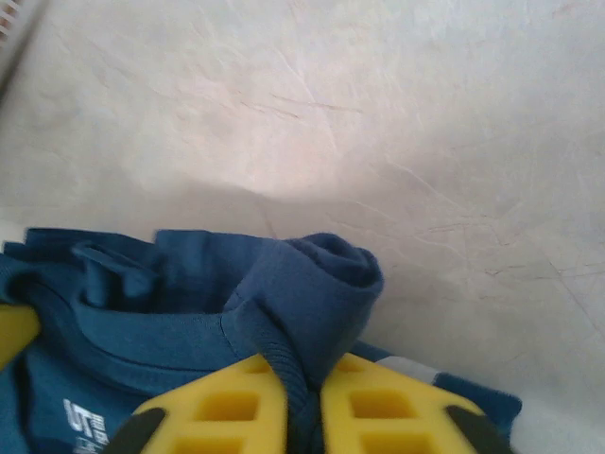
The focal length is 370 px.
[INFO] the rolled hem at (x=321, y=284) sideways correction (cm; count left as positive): -0.3
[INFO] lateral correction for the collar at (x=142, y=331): left
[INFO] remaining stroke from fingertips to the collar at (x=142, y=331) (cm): 2.8
